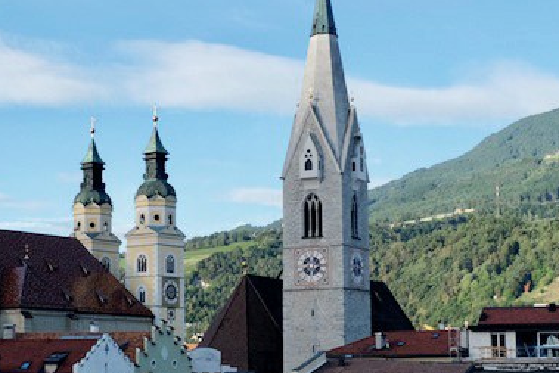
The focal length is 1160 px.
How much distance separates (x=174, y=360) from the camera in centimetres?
7163

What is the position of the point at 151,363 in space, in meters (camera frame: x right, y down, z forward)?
(-7.57, 10.46, 67.81)

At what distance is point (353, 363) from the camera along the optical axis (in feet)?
160

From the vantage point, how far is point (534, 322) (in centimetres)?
6200

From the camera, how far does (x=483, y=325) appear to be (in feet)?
207

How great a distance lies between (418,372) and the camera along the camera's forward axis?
45479mm

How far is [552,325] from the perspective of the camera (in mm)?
61134

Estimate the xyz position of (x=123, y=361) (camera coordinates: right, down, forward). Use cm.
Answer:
(-886, 996, 6505)

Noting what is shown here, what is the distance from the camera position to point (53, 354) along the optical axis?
62.7m

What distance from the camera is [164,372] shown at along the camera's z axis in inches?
2744

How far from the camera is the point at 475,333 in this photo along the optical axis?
6350 centimetres
